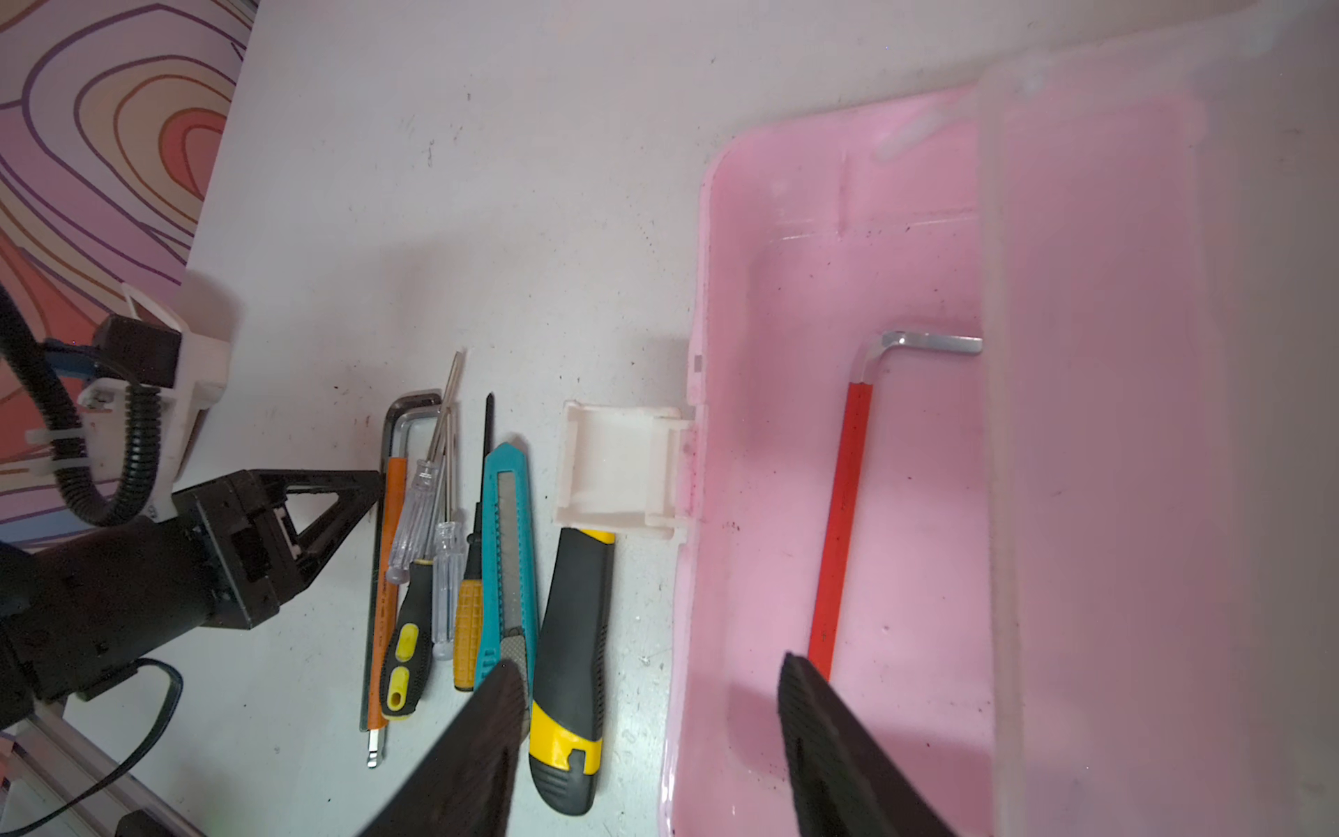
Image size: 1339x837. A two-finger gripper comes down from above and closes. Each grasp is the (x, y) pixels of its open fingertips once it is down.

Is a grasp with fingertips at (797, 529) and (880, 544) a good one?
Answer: Yes

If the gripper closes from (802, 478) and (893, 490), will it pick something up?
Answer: Yes

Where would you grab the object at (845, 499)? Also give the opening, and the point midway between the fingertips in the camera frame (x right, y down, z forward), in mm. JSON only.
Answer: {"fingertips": [[803, 507], [881, 525]], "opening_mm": 34, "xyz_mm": [93, 44, 219]}

